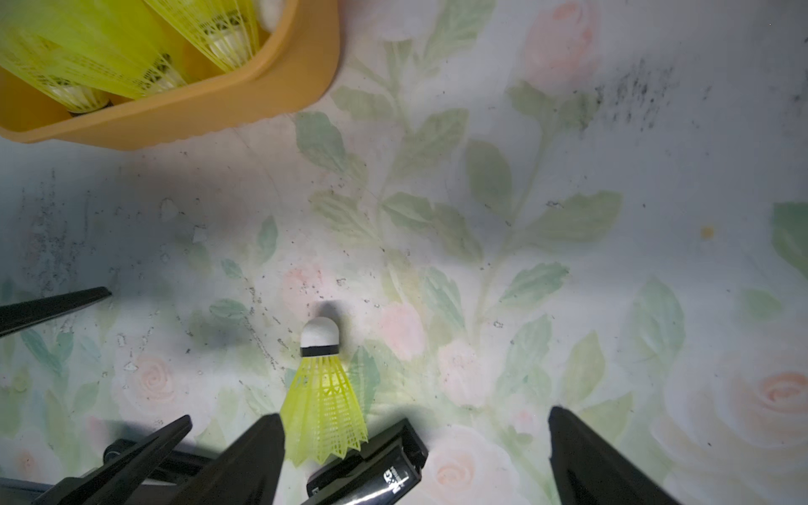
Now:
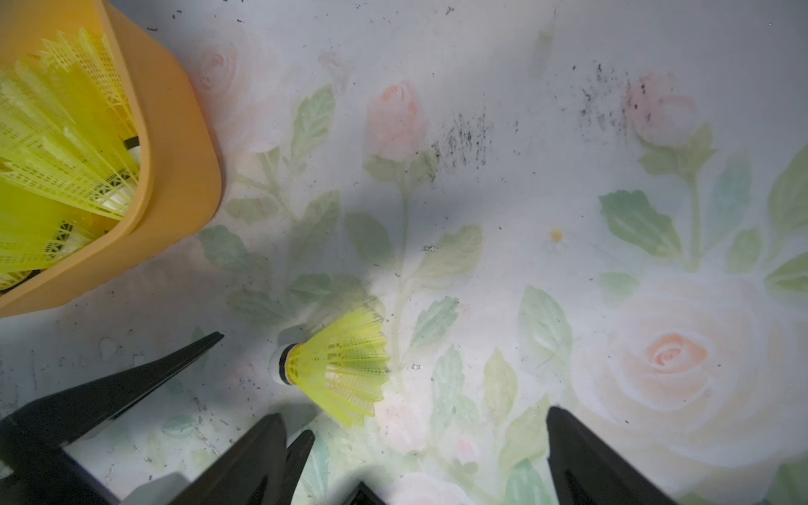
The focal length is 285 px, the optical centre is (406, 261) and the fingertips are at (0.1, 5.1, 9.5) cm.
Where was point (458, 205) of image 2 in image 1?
[603, 165]
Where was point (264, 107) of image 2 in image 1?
out of view
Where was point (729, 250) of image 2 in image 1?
out of view
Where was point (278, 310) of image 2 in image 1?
[364, 224]
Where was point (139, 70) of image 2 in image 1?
out of view
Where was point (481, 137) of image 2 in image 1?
[658, 94]
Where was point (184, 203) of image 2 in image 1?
[303, 70]
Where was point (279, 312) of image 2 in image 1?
[363, 226]
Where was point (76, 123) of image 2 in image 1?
out of view
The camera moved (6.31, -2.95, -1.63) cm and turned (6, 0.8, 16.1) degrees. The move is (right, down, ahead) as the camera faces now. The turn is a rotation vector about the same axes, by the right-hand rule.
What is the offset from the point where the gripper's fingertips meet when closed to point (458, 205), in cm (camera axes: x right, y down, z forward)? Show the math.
In image 1: (603, 165)
Lens distortion: small
Corrected for the turn = (603, 165) rotated by (-6, -0.8, -16.1) degrees = (561, 150)
Disparity in x = 561 - 458 = 103 px
Pixels from centre = 561 - 406 = 155 px
Depth = (focal length * move right - pixels from centre * move ahead) / disparity = (285 * 6.31 - 155 * (-1.63)) / 103 = (1798.35 - (-252.65)) / 103 = 2051 / 103 = 19.9 cm
Right of the camera ~ 3.6 cm
Down from the camera ~ -3.7 cm
Offset = (right, down, depth) - fingertips = (3.6, -3.7, 19.9) - (0.1, 5.1, 9.5) = (3.5, -8.8, 10.4) cm
Between the fingers? no
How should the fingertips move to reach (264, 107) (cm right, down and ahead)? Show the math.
In image 1: out of view, so can't triangulate
Depth ~ 21.8 cm
Right of the camera ~ -11.0 cm
Down from the camera ~ -11.0 cm
Offset = (right, down, depth) - fingertips = (-11.0, -11.0, 21.8) - (0.1, 5.1, 9.5) = (-11.1, -16.1, 12.3) cm
Between the fingers? no
